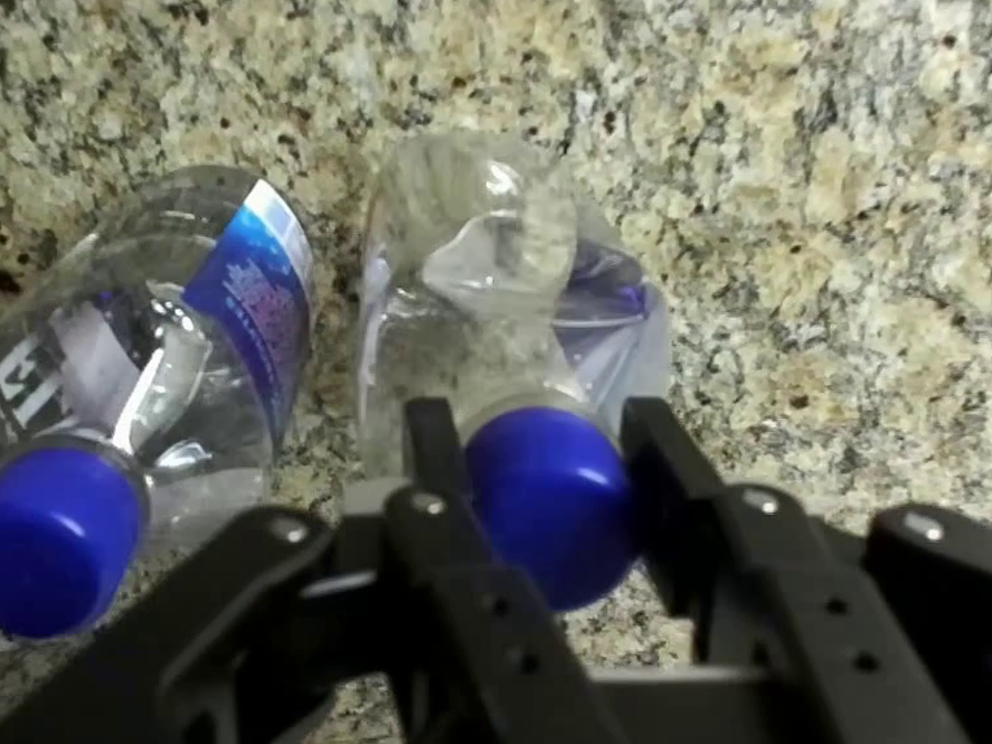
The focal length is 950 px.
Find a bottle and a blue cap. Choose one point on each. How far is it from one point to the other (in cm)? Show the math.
Bottle: at (126, 381), depth ≈ 18.9 cm
Blue cap: at (39, 550), depth ≈ 15.9 cm
Offset in the image plane ≈ 2.9 cm
Depth offset = 18.9 - 15.9 = 3.0 cm
Total distance = √(offset in the image plane² + depth offset²) = √(2.9² + 3.0²) = 4.2 cm
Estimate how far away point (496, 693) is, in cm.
8.5
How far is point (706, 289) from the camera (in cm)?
32.7
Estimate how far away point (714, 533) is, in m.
0.128
